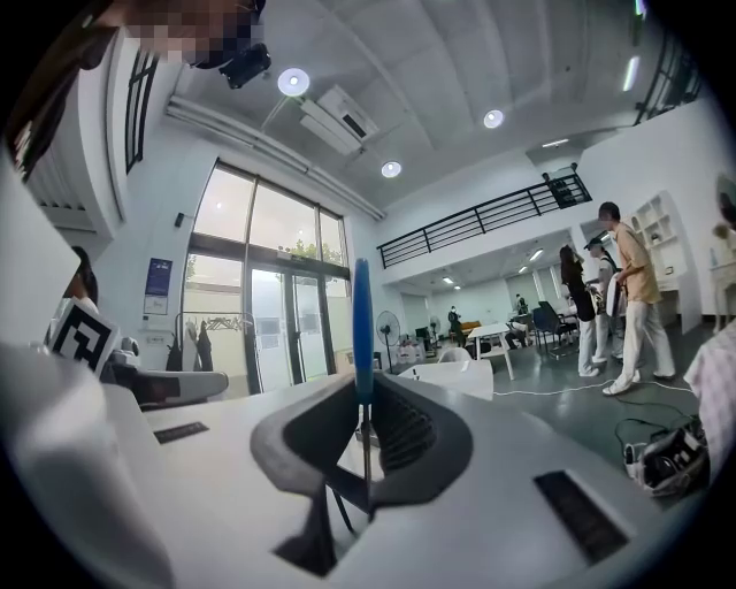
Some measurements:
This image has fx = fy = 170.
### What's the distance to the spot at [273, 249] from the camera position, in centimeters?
278.7 cm.

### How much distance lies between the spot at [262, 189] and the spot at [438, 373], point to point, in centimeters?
411.4 cm.

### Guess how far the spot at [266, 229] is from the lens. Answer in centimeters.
281.9 cm.

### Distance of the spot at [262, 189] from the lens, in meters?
2.896 m.

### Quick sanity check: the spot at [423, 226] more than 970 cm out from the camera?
No.

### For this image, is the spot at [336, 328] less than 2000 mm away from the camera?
No.

